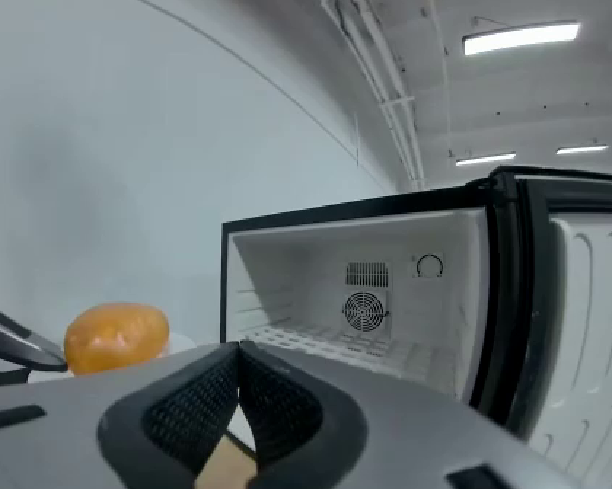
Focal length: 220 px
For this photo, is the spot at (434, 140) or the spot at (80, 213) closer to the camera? The spot at (80, 213)
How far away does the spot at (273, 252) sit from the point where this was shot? 463 millimetres
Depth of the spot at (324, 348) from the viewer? 359 millimetres
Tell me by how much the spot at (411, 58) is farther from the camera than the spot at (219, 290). 1524 millimetres
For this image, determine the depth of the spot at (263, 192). 914 millimetres
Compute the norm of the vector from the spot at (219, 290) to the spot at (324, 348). 470 millimetres
